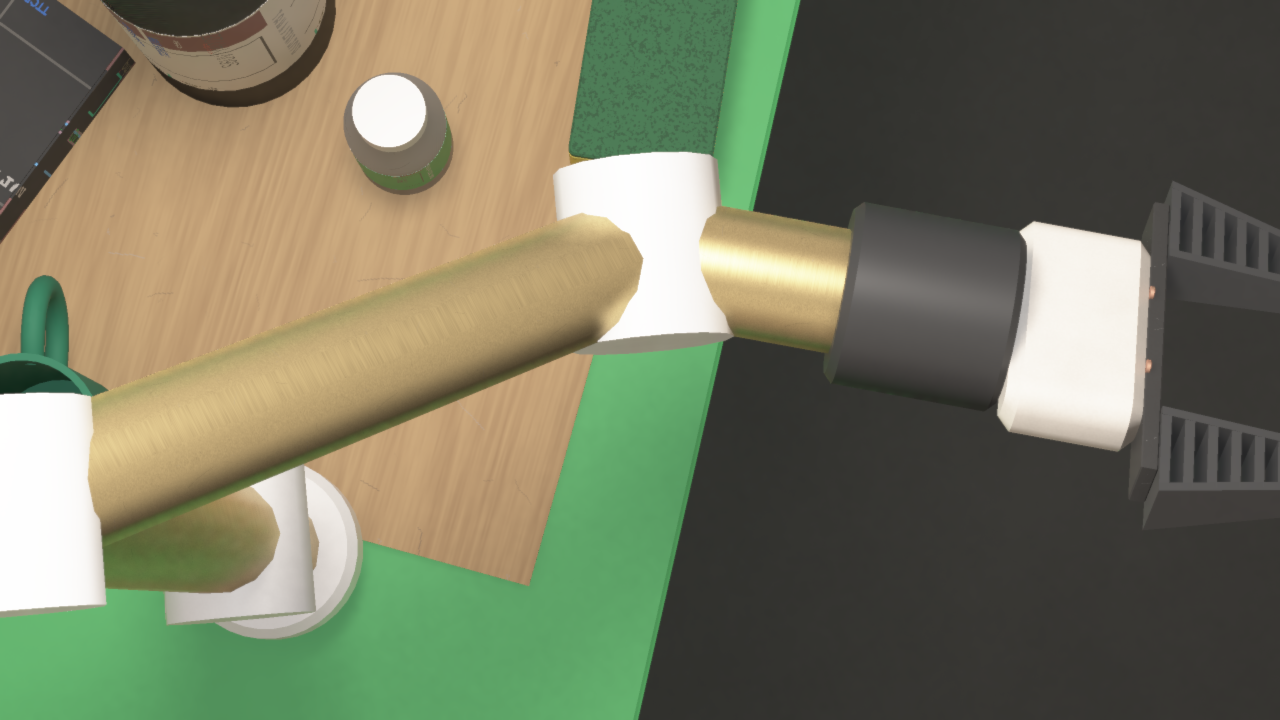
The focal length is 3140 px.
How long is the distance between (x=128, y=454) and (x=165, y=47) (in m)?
0.342

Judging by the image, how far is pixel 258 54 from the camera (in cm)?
128.4

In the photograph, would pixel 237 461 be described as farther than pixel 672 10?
No

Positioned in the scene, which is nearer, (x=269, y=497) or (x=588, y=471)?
(x=269, y=497)

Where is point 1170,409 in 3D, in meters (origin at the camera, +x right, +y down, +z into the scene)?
(0.181, 0.017, 1.072)

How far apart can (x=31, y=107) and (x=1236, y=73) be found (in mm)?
1067

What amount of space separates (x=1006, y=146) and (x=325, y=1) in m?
0.910

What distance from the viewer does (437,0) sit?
137.9cm

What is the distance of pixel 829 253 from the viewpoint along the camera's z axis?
42.72 inches

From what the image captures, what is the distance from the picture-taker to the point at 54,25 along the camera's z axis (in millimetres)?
1345

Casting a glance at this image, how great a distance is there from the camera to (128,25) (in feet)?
4.041

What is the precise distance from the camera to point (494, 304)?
1.035 metres

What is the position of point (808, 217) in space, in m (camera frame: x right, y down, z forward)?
(0.116, -0.098, 2.155)

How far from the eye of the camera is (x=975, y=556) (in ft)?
6.996

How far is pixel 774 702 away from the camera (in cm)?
212.3

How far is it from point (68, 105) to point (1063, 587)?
98.7 centimetres
